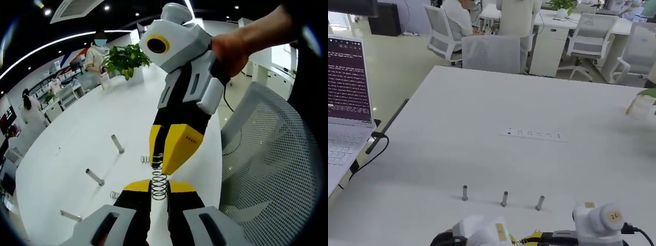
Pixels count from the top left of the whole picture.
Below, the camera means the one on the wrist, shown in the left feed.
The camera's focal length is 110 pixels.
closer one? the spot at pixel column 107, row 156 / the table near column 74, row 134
The spot at pixel column 107, row 156 is closer.
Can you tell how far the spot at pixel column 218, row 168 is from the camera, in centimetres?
I'd estimate 20.6 centimetres.
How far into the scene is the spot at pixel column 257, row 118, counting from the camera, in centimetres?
About 18.3 centimetres.
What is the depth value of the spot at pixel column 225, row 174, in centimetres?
Estimated at 22.5 centimetres.
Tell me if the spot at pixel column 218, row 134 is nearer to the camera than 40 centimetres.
Yep.
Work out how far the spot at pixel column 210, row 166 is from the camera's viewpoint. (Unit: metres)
0.214 metres, roughly.
